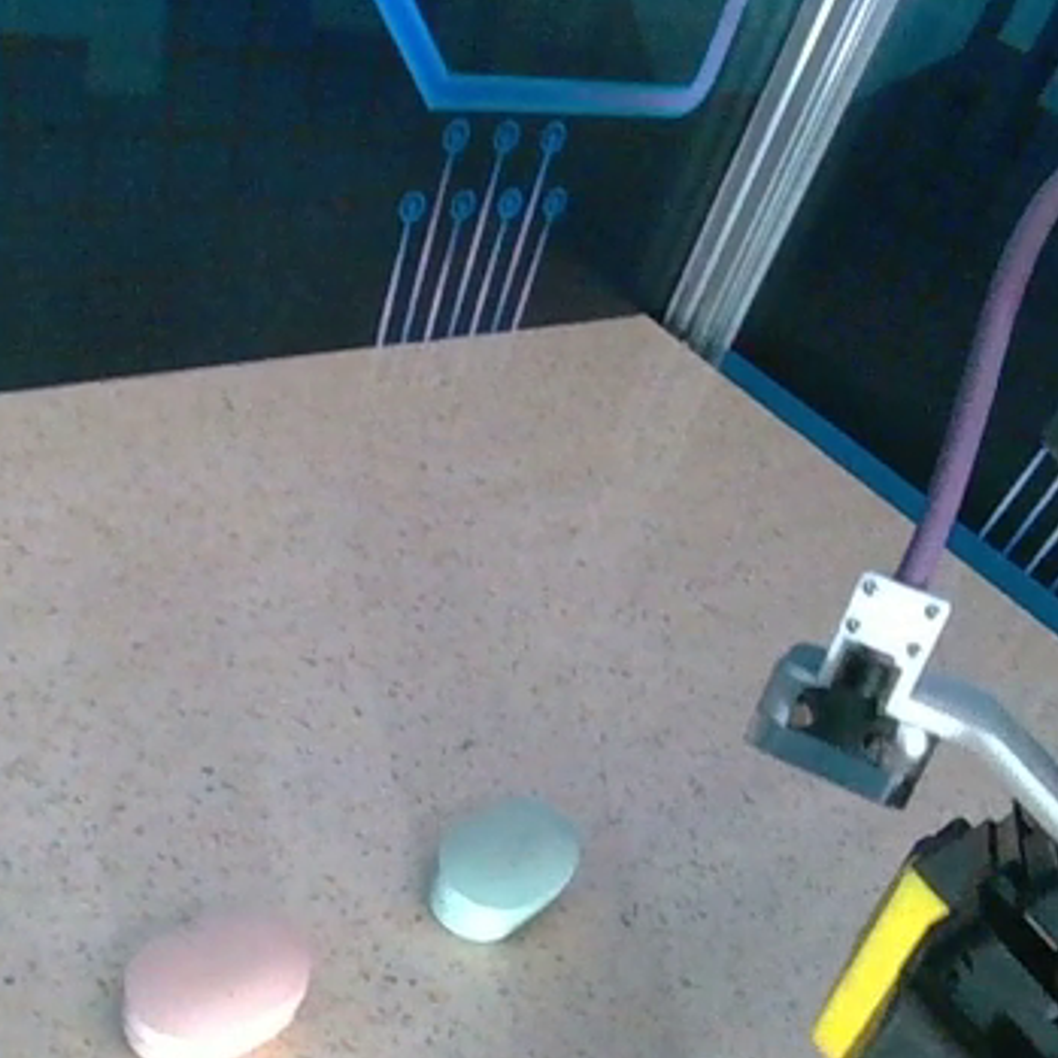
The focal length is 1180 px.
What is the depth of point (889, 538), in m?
0.702
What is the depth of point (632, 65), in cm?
67.1
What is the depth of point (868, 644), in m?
0.265
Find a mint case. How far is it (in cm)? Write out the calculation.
Pixel: (504, 868)
Opposite edges: (454, 821), (542, 909)
Size in pixels = √((542 − 454)² + (909 − 821)²) = 124 px
Actual size ≈ 4.4 cm
Distance = focal length × actual size ÷ size in pixels = 1180 × 4.4 ÷ 124 = 41.9 cm
